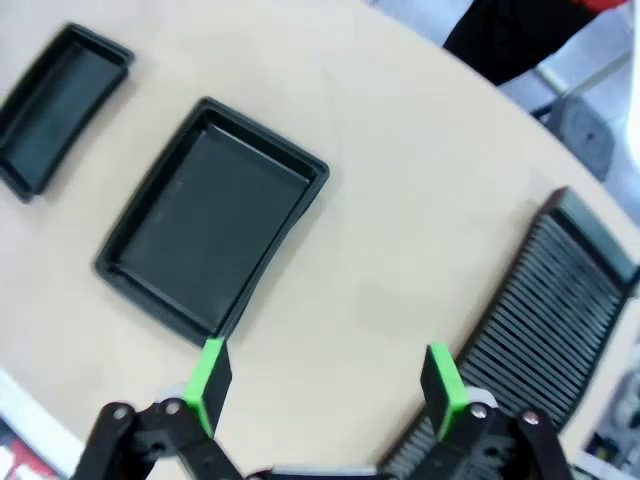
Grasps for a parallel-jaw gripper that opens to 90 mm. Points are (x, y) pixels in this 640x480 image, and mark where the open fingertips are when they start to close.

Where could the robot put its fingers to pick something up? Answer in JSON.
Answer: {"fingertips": [[140, 175], [177, 195]]}

